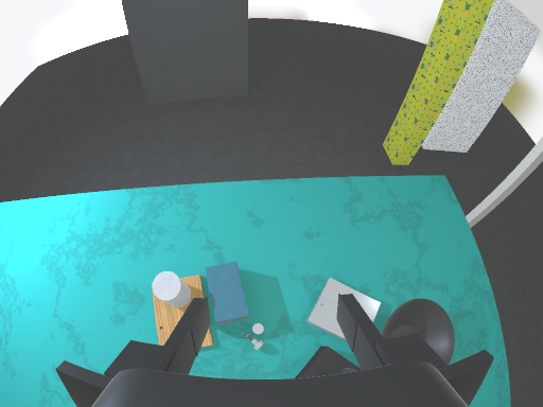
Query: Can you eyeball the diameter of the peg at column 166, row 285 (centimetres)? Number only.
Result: 5
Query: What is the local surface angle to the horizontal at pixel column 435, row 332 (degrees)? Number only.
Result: 49
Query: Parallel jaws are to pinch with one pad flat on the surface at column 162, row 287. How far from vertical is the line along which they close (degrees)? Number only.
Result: 0
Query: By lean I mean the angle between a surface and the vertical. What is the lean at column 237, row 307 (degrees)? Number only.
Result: 90
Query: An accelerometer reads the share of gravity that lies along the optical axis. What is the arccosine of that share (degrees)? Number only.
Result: 33
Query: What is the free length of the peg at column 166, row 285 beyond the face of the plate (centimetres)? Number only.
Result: 7
